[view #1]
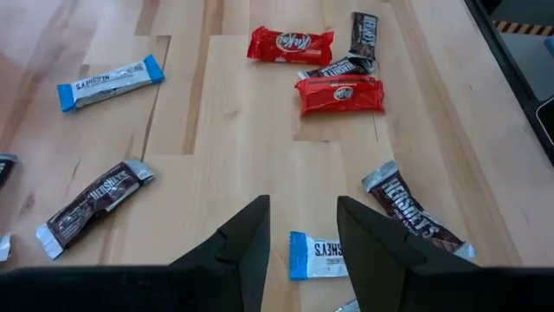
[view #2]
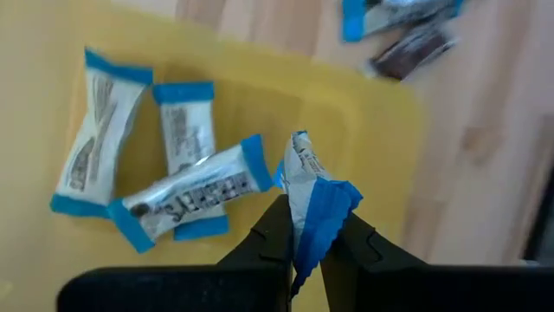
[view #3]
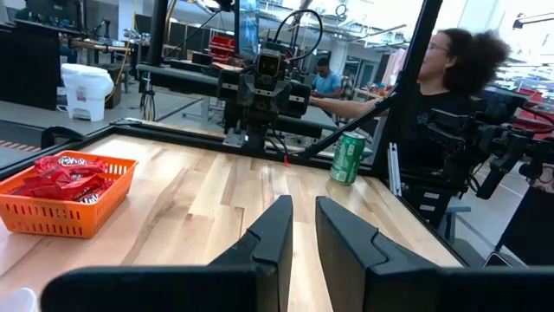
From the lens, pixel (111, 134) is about 70.7 cm away.
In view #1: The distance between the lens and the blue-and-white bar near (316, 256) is 19.4 cm.
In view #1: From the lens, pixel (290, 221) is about 22.1 cm away.
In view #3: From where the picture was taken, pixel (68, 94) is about 344.9 cm away.
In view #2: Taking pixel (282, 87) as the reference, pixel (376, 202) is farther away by 3.1 cm.
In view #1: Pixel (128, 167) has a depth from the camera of 23.3 cm.
